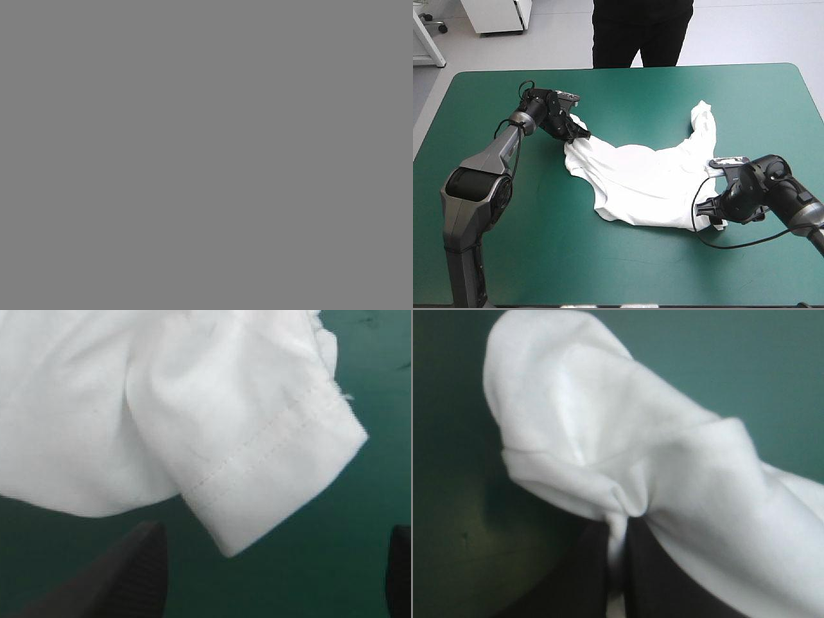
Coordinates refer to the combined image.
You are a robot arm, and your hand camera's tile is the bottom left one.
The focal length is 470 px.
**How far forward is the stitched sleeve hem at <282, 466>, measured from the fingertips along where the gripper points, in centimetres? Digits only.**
2.0

